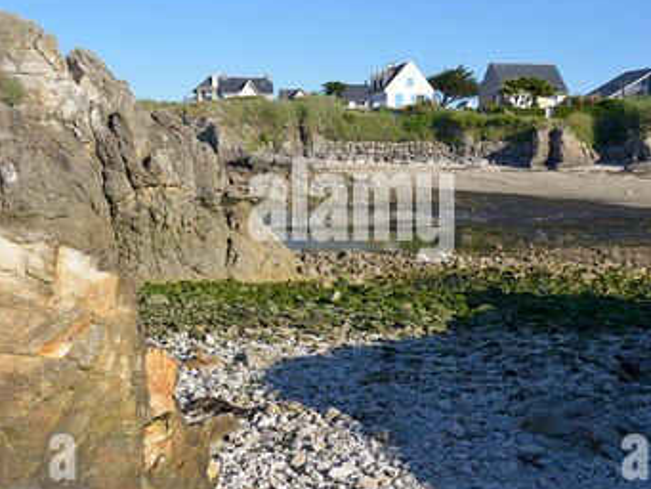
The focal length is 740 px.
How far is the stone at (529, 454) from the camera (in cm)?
666.4
